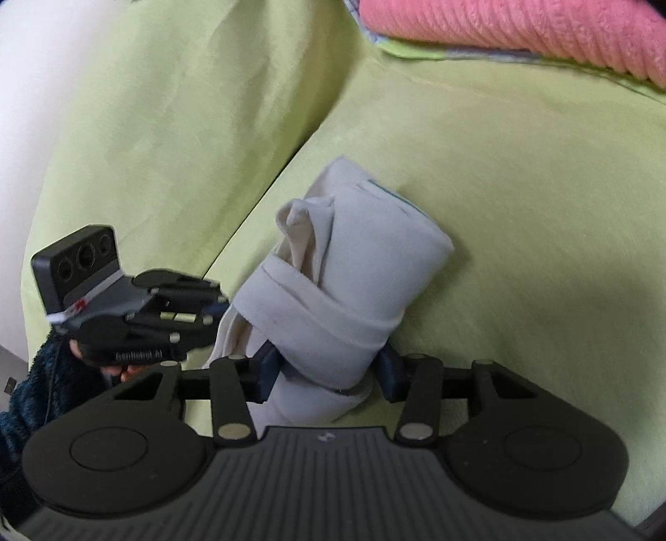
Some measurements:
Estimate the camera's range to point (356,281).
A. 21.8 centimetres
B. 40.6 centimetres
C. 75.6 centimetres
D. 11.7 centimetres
D. 11.7 centimetres
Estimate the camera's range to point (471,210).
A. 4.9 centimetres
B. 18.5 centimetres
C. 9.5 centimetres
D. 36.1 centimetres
B. 18.5 centimetres
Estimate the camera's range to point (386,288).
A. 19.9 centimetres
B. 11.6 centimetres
B. 11.6 centimetres
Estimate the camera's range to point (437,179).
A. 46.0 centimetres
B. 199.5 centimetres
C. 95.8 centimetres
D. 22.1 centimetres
D. 22.1 centimetres
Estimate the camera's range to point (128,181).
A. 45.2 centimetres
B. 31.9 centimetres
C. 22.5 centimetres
A. 45.2 centimetres
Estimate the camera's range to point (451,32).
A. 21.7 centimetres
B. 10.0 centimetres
A. 21.7 centimetres
